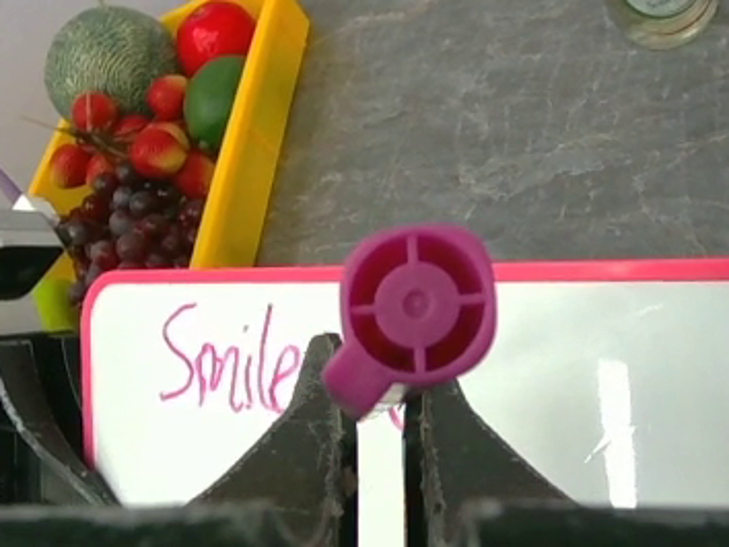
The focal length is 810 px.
Find the distance between the spot at column 410, row 89 and the camera. [inches]
23.5
What's the camera's distance to the magenta-capped marker at column 414, row 307 (inches)?
3.5
How far away from the viewer does the spot at column 637, row 344 sit (inches)?
8.3
Which is more close to camera, the spot at column 379, row 293 or the spot at column 122, row 151?
spot at column 379, row 293
Which would the camera see as farther away: the spot at column 651, row 31 or the spot at column 145, row 31?
spot at column 145, row 31
Checking: how far is the spot at column 585, row 77 from my camera right now (inches)?
20.0
Measure the spot at column 585, row 77 to the spot at column 379, row 293, straight line. [inches]
18.1
